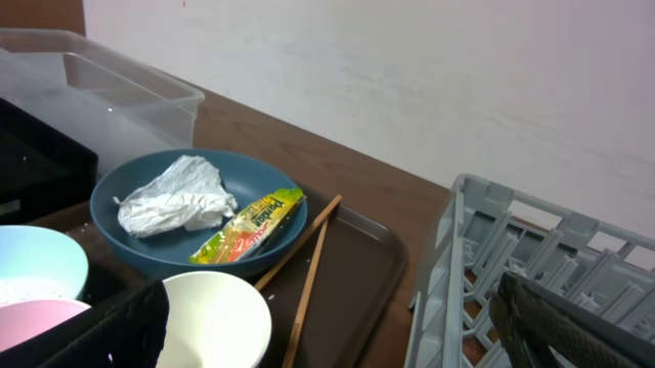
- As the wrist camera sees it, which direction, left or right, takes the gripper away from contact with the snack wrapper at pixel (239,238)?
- right
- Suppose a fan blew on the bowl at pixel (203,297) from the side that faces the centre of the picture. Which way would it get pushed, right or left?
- left
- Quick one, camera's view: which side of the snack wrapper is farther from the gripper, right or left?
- left
